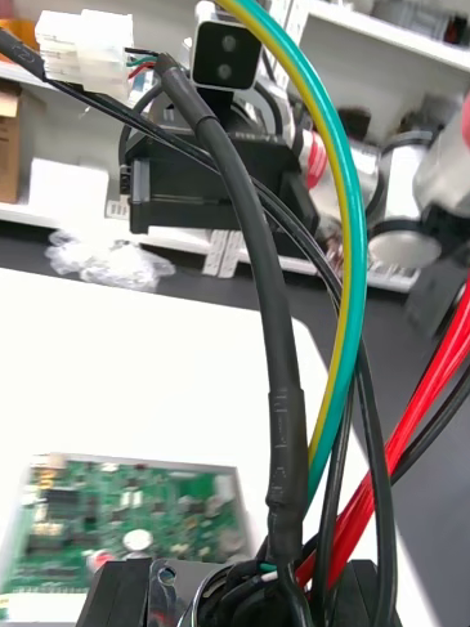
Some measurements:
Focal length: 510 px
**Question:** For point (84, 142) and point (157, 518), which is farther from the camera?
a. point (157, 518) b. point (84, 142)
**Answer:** b.

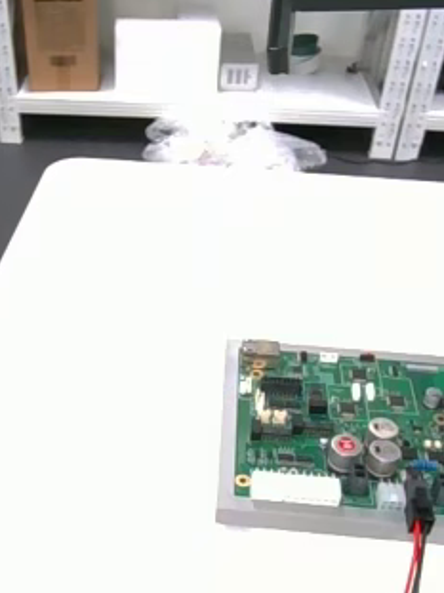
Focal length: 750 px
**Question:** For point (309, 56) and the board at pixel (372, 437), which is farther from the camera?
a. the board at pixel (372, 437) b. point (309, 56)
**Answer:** b.

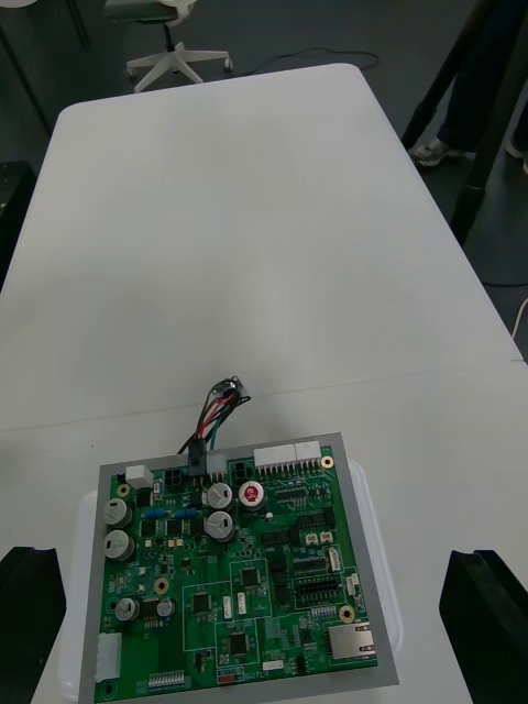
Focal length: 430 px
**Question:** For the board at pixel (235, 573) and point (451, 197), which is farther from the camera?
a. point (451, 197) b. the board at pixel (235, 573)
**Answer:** a.

